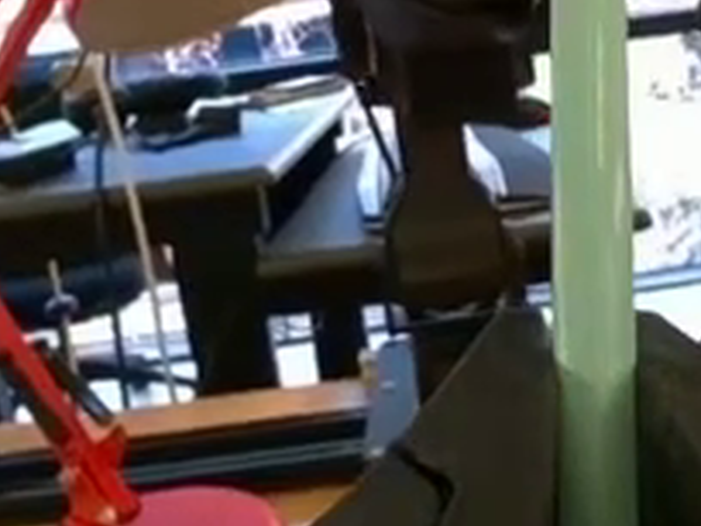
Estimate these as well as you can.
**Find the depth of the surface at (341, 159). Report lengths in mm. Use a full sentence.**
The z-distance from the camera to the surface at (341, 159) is 1330 millimeters.

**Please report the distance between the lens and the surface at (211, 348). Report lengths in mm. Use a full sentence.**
Along the camera's viewing axis, the surface at (211, 348) is 1033 millimeters out.

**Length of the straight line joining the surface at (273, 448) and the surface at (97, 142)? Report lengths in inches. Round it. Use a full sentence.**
A straight line from the surface at (273, 448) to the surface at (97, 142) would be 18 inches long.

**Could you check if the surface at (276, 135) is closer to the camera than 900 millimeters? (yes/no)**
No.

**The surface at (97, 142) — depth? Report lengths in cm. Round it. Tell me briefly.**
The surface at (97, 142) is at a depth of 107 centimeters.

